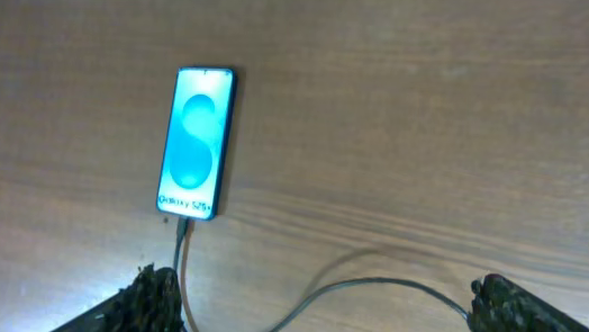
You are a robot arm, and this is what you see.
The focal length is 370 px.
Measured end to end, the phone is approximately 159 millimeters.
